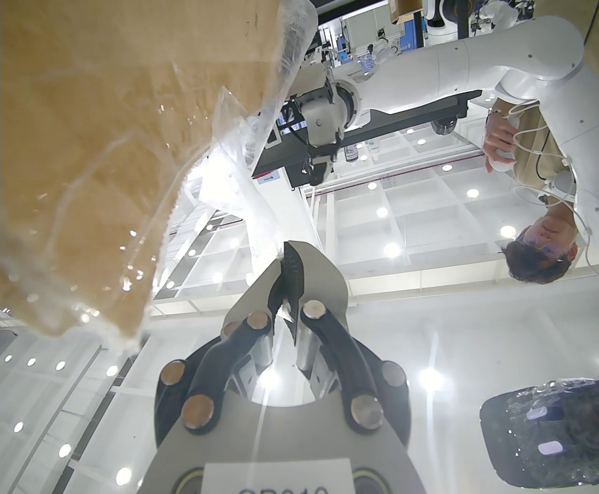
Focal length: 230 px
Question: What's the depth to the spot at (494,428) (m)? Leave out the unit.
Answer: 0.364

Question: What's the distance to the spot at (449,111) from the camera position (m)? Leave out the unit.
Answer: 0.580

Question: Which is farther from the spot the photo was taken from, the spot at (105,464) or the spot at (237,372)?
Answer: spot at (105,464)

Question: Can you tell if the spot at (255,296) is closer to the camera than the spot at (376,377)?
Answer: no

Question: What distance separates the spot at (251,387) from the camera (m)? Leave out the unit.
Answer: 0.083

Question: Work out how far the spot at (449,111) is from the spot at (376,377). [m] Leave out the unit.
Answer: 0.779

